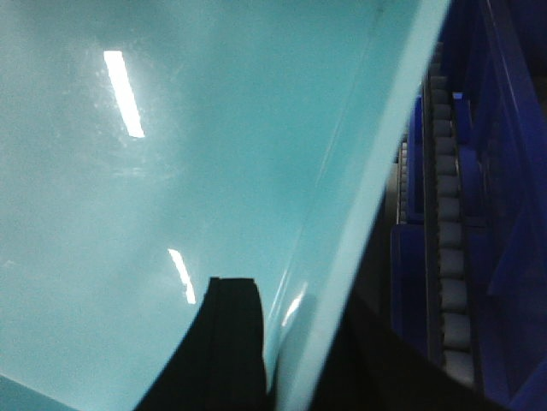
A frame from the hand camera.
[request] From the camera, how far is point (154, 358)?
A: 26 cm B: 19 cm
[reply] B: 19 cm
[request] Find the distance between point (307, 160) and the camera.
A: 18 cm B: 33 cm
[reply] A: 18 cm
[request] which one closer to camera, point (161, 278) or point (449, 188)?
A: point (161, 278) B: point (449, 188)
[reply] A: point (161, 278)
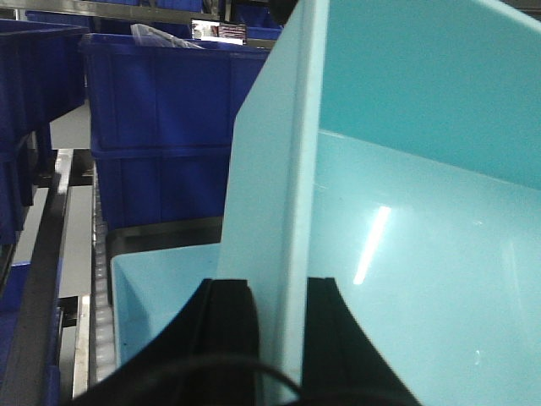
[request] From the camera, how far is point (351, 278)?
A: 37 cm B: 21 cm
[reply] B: 21 cm
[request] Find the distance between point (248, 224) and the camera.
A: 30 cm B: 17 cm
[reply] B: 17 cm
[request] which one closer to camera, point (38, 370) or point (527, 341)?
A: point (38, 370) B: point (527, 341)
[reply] B: point (527, 341)
